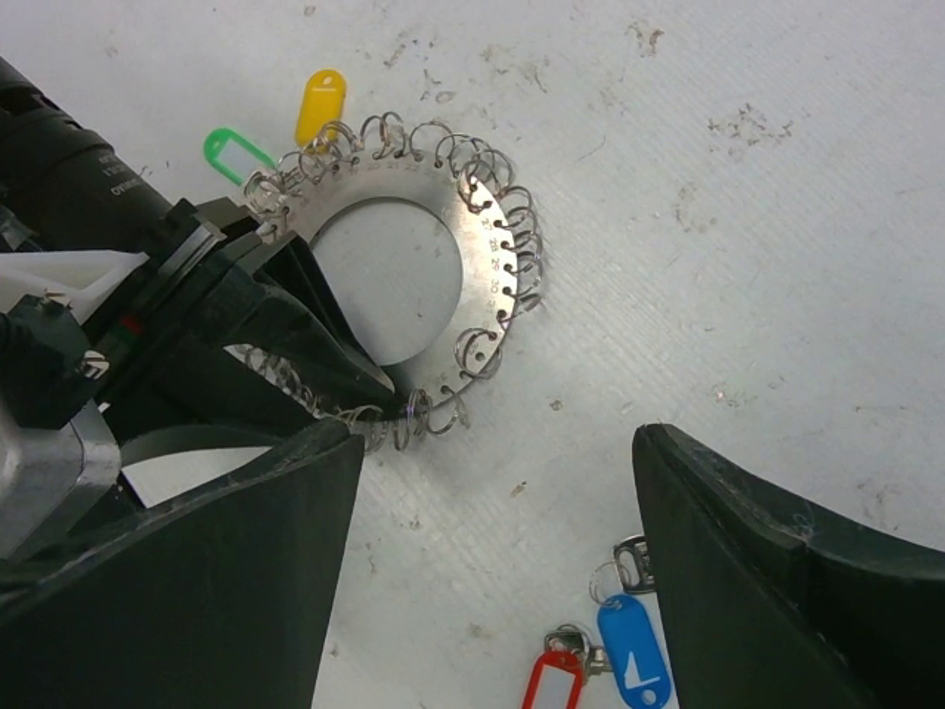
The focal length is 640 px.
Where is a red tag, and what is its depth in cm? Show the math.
Location: (555, 680)
Endpoints: (530, 679), (582, 679)
Apparent span = 582 - 530 = 52 px
Actual span ~ 2.3 cm
Distance = focal length * actual span / apparent span = 640 * 2.3 / 52 = 28.3 cm
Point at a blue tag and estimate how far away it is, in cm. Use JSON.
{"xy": [626, 628], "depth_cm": 27.5}
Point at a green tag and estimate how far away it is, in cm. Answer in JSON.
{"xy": [231, 151], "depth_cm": 35.1}
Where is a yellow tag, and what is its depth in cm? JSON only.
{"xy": [325, 84], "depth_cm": 34.6}
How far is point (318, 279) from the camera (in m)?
0.272
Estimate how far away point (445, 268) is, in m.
0.319
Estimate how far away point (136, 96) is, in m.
0.368
